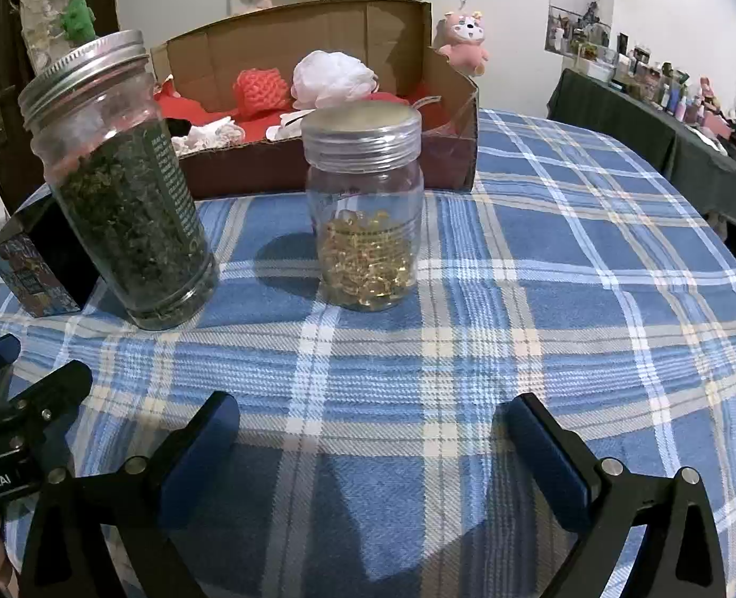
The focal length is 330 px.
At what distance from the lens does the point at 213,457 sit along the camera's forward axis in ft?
0.27

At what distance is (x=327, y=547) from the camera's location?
0.253ft

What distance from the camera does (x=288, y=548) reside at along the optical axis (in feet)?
0.25

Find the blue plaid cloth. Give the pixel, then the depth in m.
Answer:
(559,293), 0.140 m

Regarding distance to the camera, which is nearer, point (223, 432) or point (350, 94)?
point (223, 432)

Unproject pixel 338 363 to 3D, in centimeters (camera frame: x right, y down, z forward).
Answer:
(-1.1, 2.4, 12.2)

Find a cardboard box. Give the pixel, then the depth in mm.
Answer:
(278,43), 313 mm

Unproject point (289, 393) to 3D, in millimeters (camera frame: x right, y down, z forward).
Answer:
(-29, 35, 114)

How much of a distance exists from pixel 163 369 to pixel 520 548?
0.496 ft

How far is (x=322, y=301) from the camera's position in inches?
5.66

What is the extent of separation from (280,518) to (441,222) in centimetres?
16.3

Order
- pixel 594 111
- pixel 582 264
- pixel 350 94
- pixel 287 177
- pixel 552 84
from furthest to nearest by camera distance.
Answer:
1. pixel 552 84
2. pixel 594 111
3. pixel 350 94
4. pixel 287 177
5. pixel 582 264

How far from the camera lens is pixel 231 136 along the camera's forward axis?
23.9 centimetres

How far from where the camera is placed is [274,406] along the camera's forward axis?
0.11 metres

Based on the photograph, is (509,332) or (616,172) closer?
(509,332)

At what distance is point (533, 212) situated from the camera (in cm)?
18.8

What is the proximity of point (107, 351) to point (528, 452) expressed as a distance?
18.5 cm

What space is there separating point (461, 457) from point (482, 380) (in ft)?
0.10

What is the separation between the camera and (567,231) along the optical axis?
0.18 meters
